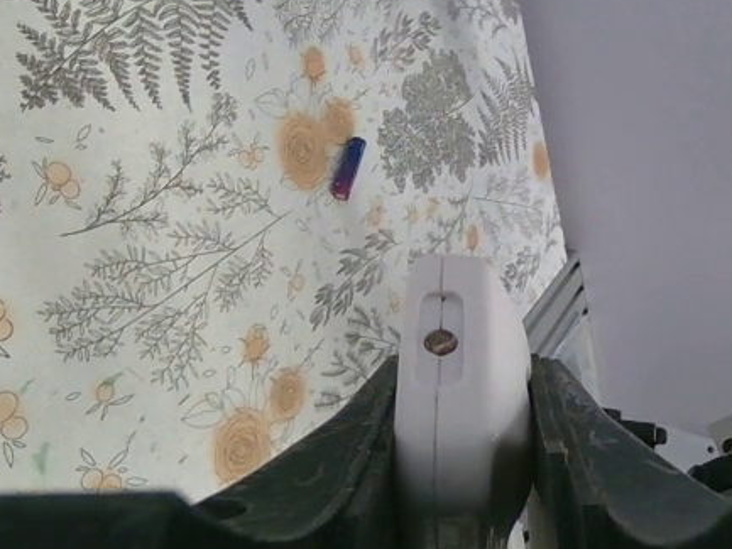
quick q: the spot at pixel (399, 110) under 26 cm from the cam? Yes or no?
No
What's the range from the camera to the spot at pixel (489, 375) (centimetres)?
10.5 cm
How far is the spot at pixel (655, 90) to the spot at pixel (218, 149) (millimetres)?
481 mm
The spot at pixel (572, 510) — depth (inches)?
3.1 in
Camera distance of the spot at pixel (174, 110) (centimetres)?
36.7 cm
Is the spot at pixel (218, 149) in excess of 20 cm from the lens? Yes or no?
Yes
